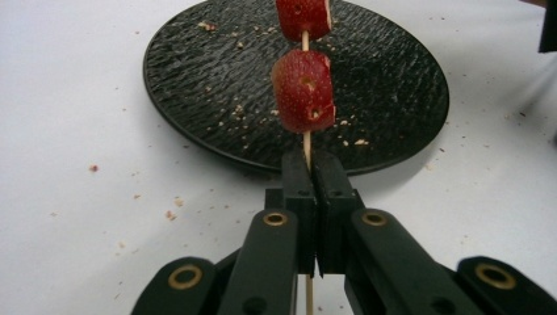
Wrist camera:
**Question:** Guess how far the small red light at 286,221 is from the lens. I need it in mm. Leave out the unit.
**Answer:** Not in this picture

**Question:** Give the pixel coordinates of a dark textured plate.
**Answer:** 199,85

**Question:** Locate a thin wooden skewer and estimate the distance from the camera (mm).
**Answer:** 305,150, 107 mm

